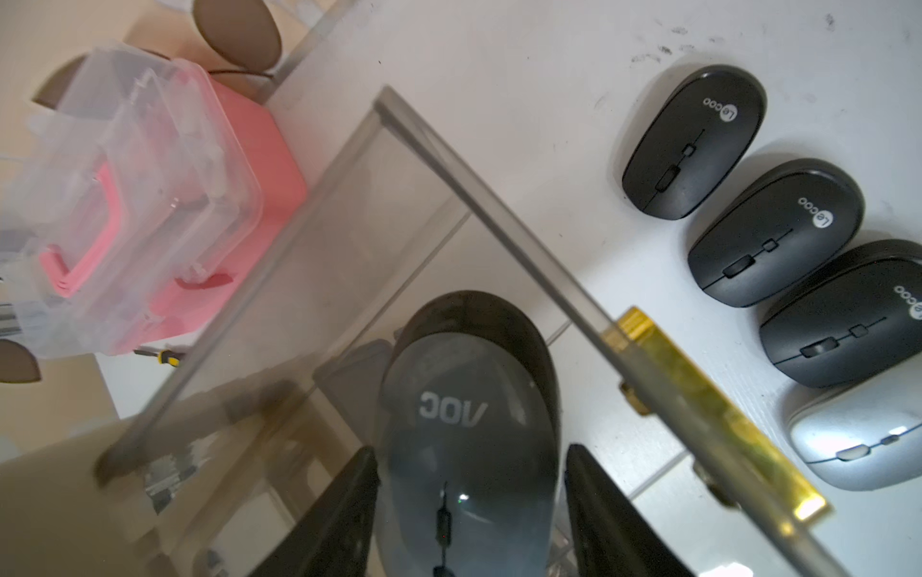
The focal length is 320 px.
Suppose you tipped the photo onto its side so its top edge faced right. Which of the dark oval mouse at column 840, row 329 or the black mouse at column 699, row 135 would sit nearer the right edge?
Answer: The black mouse
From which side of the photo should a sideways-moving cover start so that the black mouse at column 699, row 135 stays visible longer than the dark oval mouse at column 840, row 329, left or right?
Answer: Right
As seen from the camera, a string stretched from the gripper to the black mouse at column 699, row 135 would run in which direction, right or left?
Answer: Right
